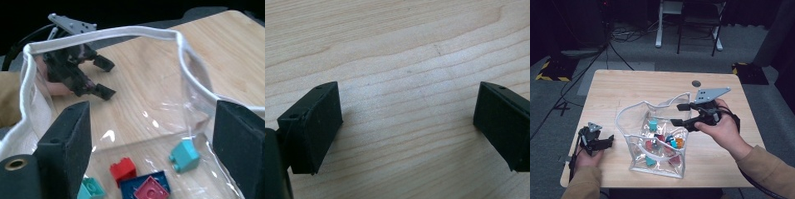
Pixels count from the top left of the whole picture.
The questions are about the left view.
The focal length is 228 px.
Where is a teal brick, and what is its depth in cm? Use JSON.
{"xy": [184, 156], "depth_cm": 31.1}
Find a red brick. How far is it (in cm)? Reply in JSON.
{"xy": [122, 170], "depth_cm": 30.1}
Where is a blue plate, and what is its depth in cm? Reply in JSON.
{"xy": [127, 190], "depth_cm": 30.1}
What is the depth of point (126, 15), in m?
1.410
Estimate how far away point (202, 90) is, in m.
0.168
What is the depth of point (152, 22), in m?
1.511
